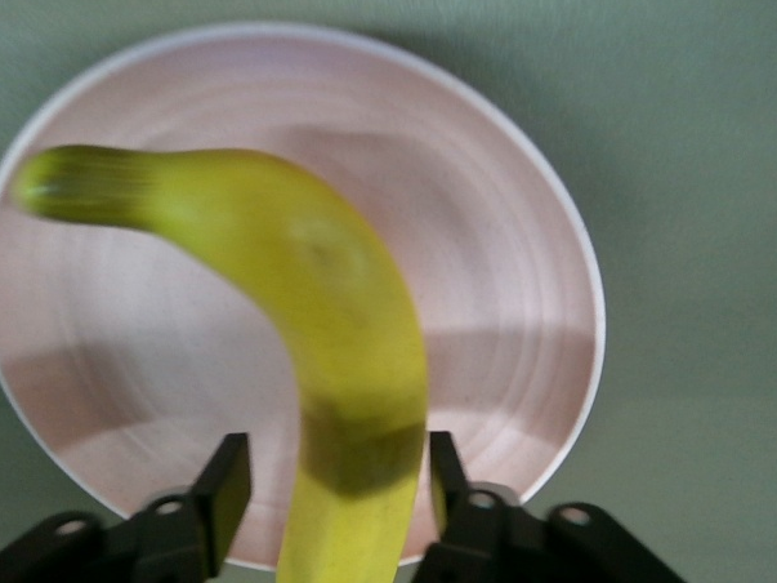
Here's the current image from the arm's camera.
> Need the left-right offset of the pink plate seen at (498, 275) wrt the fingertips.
right 2.1 inches
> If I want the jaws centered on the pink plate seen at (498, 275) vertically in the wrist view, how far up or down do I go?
up 2.3 inches
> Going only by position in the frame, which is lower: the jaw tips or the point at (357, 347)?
the jaw tips
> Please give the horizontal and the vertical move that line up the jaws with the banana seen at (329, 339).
left 0.0 inches, up 1.9 inches
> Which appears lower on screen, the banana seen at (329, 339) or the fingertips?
the fingertips
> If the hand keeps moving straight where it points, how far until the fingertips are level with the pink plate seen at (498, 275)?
0.3 inches
